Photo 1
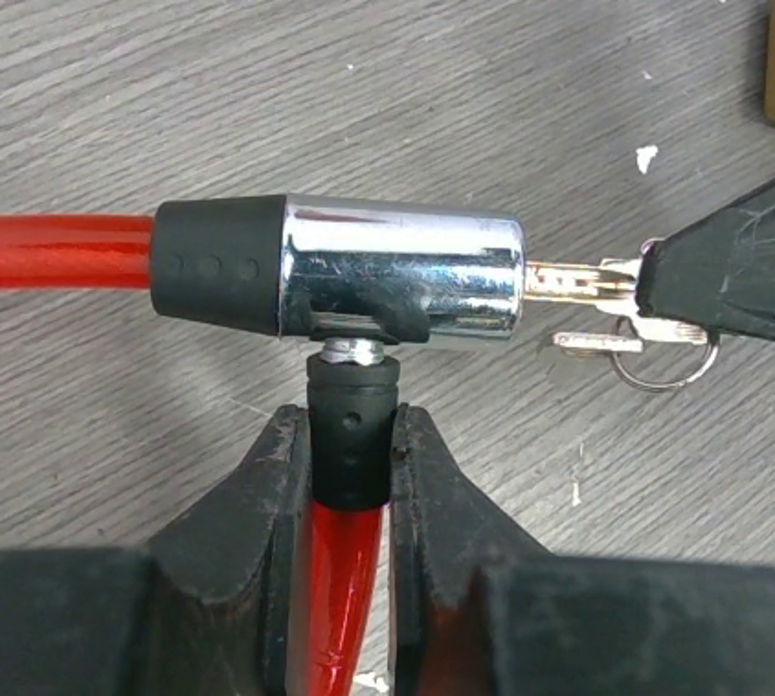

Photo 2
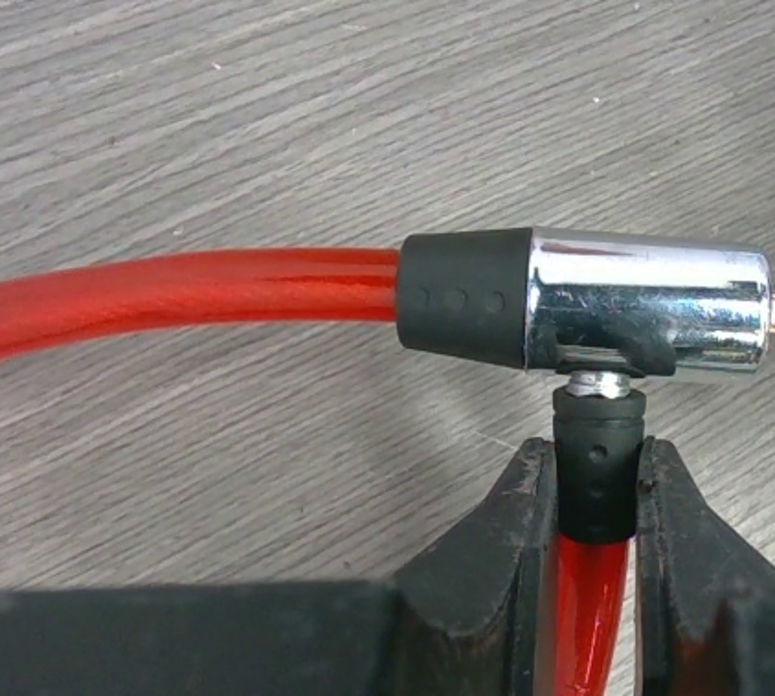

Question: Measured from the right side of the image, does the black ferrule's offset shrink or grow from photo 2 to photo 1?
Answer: Grow

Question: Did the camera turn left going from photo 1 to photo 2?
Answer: Yes

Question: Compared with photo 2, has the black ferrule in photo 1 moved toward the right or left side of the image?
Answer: Left

